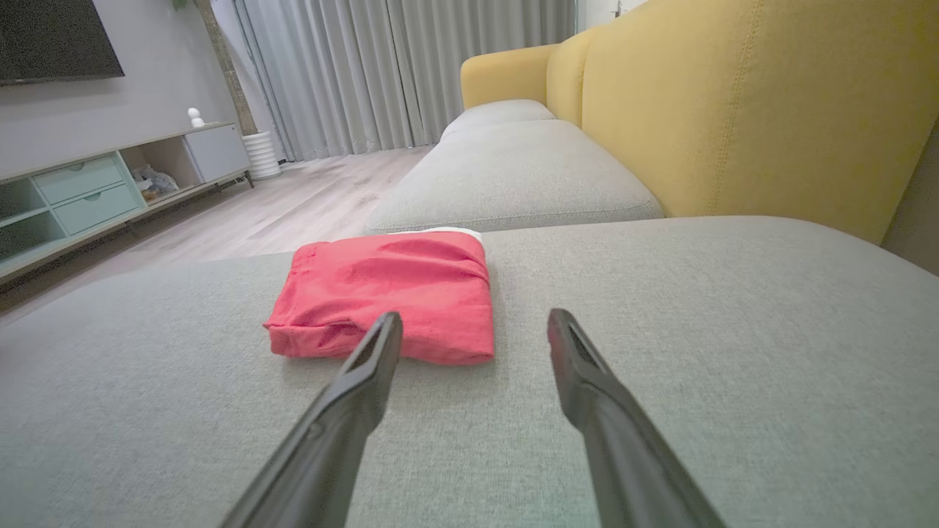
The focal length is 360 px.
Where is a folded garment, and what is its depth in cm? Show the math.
Location: (389, 292)
Endpoints: (279, 296), (491, 296)
Size in the image = 491 - 279 = 212 px
Physical size ≈ 16.2 cm
Distance from the camera = focal length · physical size / size in the image = 360 · 16.2 / 212 = 27.5 cm
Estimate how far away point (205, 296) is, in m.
0.38
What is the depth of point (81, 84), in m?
1.93
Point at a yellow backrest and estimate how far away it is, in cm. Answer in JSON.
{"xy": [733, 103], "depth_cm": 47.8}
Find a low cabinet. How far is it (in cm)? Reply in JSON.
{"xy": [89, 191], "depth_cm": 168.6}
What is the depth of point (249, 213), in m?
2.19
